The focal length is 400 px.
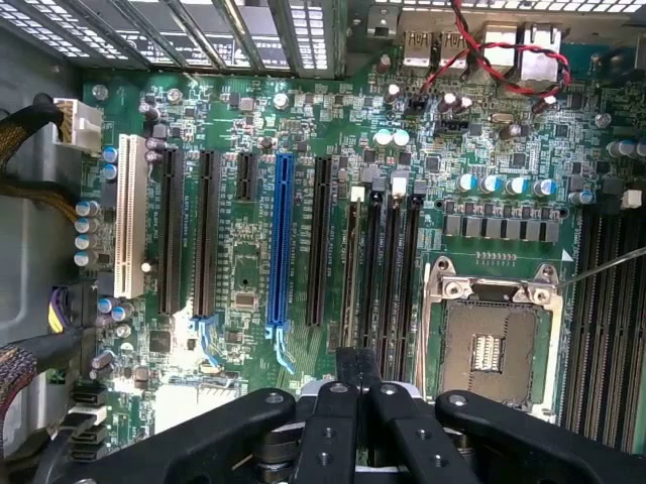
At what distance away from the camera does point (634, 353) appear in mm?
212

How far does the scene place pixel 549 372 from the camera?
215 mm

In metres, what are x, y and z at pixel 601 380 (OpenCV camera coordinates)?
(0.152, 0.073, 0.214)

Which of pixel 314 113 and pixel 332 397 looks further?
pixel 314 113

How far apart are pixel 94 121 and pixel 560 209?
25.1 cm

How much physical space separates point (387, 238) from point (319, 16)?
11.0 cm

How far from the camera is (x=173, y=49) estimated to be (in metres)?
0.19

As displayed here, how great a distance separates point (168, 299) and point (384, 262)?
11.7 cm

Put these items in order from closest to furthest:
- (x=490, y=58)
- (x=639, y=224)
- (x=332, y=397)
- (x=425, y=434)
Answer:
(x=425, y=434), (x=332, y=397), (x=490, y=58), (x=639, y=224)

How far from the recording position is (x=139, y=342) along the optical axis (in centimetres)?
22.2

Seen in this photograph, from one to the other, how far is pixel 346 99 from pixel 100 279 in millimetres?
165

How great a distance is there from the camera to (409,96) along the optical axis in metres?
0.21

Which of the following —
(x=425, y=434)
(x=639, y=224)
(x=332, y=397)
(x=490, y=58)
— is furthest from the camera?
(x=639, y=224)

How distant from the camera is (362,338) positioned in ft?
0.71

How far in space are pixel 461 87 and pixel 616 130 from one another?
84mm

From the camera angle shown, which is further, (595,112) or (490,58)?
(595,112)

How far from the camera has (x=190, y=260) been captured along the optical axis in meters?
0.22

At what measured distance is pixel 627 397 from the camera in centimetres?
21.3

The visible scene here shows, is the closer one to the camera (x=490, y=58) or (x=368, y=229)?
(x=490, y=58)

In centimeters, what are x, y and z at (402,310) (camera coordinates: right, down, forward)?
(4.3, 3.4, 21.4)

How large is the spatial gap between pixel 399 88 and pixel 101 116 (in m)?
0.16

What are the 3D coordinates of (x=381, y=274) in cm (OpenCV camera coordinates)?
(3.2, 1.5, 21.4)

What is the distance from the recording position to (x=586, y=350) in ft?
0.70
